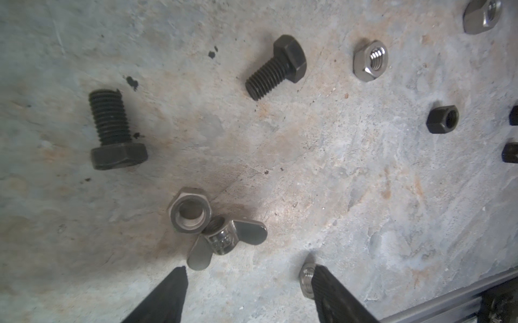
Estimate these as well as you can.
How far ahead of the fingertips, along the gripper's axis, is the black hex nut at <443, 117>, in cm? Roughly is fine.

10 cm

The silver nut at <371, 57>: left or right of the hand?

right

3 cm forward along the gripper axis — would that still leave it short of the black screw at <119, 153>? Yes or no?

no

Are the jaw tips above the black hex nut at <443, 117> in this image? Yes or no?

no

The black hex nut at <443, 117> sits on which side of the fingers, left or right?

right

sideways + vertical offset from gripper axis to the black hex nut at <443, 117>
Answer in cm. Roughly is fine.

17 cm right, 6 cm up

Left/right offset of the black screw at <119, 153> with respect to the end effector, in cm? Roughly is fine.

6 cm left

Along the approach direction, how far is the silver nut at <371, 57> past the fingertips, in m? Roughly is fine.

0.09 m

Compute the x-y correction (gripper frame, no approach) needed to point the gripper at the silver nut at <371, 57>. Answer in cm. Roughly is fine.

9 cm right, 10 cm up

